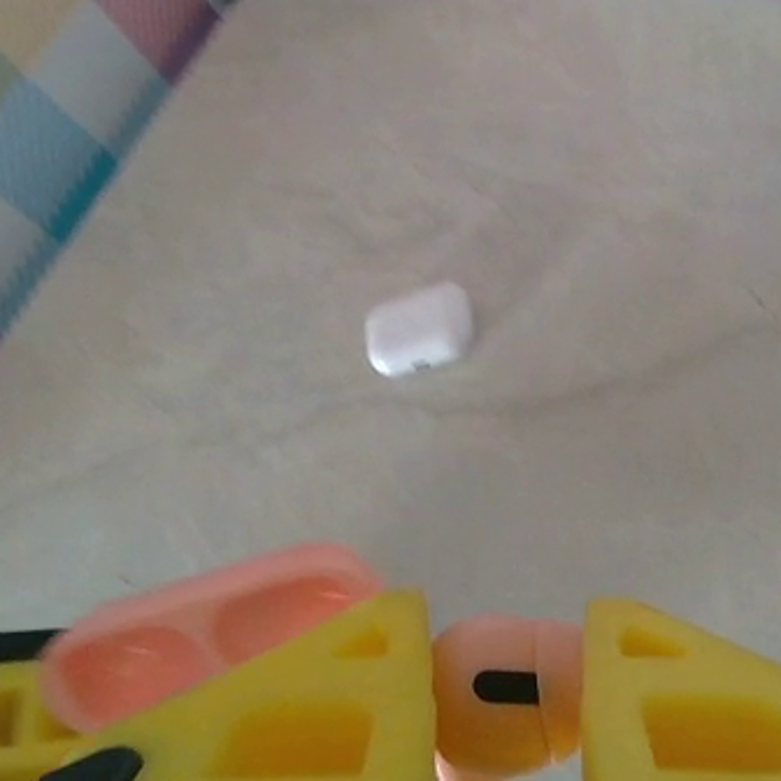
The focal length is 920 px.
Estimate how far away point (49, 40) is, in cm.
71.1
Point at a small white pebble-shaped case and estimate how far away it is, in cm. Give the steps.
Position in the image: (419, 331)
Opposite edges: (368, 348), (470, 314)
Span in pixels = √((470 − 368)² + (348 − 314)²) = 108 px
Real span ≈ 5.8 cm
Distance from the camera = focal length × real span / span in pixels = 920 × 5.8 / 108 = 49.4 cm
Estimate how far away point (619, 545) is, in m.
0.400
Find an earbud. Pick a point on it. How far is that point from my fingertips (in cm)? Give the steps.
Where the fingertips would meet: at (508, 649), depth ≈ 9.3 cm
Earbud: at (507, 672), depth ≈ 8.9 cm
Forward = object depth − fingertip depth = 8.9 − 9.3 = -0.4 cm
Right of the fingertips ≈ 0.0 cm
Down from the fingertips ≈ 0.1 cm
Straight-line distance = √(forward² + right² + down²) = √((-0.4)² + 0.0² + 0.1²) = 0.4 cm
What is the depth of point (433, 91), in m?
0.613
